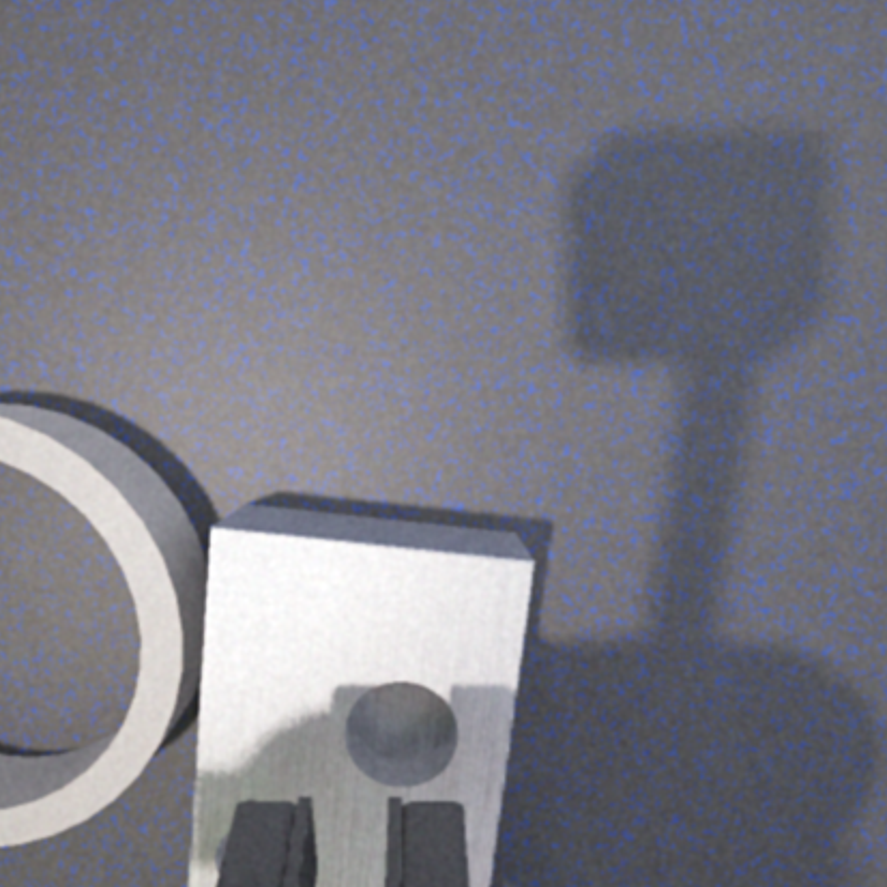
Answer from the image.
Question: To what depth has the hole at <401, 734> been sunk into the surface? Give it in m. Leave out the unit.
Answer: 0.012

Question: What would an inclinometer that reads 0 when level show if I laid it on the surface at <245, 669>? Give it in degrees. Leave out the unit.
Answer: 0

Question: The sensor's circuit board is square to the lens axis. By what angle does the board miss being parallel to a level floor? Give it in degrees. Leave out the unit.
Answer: 5

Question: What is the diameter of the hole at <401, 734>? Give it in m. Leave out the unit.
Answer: 0.022

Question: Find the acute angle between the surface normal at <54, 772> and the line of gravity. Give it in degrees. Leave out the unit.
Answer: 90

